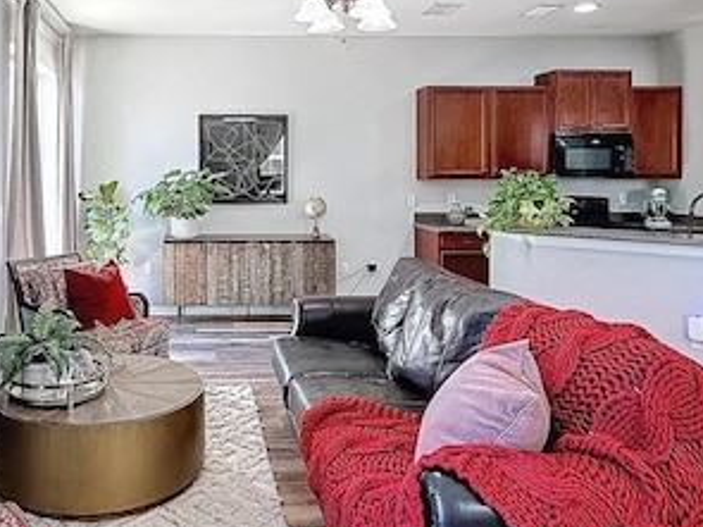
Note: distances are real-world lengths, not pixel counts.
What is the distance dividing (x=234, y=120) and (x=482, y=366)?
495 centimetres

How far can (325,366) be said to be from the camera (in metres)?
3.52

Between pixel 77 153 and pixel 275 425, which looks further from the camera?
pixel 77 153

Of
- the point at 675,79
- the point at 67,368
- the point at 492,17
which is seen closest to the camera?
the point at 67,368

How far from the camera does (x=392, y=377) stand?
339 cm

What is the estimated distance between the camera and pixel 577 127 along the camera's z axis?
697 cm

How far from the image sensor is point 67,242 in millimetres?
5740

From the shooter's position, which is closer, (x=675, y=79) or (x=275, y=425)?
(x=275, y=425)

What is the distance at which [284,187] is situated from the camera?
6862 millimetres

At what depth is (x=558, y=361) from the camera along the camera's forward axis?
7.72 ft

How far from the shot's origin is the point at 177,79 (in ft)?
21.4

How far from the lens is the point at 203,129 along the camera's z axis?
21.7 ft

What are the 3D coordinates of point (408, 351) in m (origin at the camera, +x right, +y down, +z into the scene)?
(0.21, 0.36, 3.28)

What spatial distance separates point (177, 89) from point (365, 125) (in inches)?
71.5

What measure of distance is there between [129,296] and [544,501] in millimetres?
3451

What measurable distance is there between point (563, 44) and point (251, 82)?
9.77 ft

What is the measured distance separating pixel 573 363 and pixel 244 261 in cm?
442

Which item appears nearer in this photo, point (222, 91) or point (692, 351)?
point (692, 351)

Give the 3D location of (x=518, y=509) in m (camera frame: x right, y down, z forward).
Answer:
(0.36, 0.55, 1.86)

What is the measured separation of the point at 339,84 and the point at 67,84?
2.53m

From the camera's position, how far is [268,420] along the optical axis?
13.4 ft

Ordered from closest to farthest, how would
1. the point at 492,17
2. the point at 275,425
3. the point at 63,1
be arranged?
the point at 275,425 → the point at 63,1 → the point at 492,17

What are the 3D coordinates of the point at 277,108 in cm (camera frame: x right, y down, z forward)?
(-72, -148, 676)
